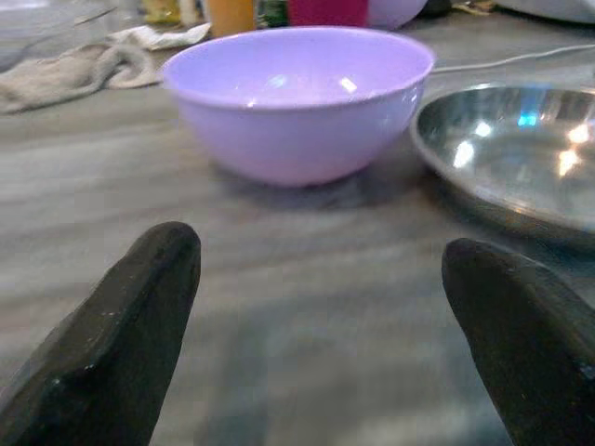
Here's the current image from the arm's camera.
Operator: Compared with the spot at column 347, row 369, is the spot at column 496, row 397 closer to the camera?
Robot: Yes
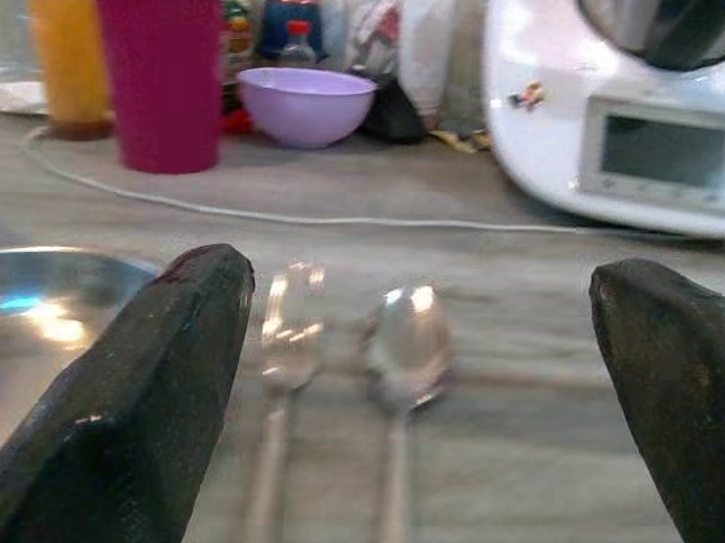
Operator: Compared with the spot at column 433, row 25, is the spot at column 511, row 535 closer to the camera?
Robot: Yes
